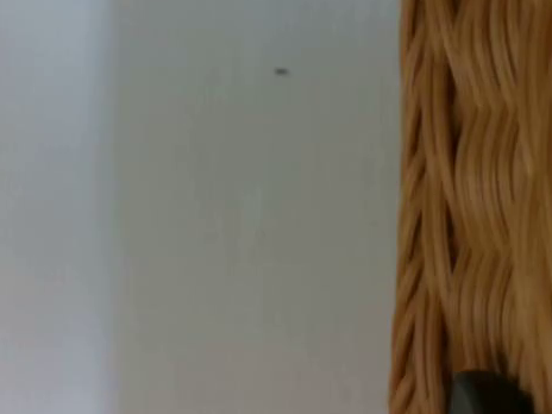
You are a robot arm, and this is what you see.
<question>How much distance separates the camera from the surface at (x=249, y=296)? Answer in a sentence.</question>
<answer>The camera is separated from the surface at (x=249, y=296) by 23.8 centimetres.</answer>
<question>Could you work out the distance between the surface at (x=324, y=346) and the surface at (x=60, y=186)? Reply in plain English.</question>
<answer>Straight-line distance, the surface at (x=324, y=346) to the surface at (x=60, y=186): 10.0 centimetres.</answer>
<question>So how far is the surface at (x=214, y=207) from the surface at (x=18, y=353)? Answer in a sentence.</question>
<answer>distance from the surface at (x=214, y=207) to the surface at (x=18, y=353) is roughly 7.5 centimetres</answer>
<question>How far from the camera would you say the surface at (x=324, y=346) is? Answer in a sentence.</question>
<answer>The surface at (x=324, y=346) sits 24.2 centimetres from the camera.</answer>
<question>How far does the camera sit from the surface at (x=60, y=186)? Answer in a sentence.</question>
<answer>The camera sees the surface at (x=60, y=186) at a depth of 22.8 centimetres.</answer>
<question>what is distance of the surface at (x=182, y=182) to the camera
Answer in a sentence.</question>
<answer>The distance between the lens and the surface at (x=182, y=182) is 23.4 centimetres.</answer>
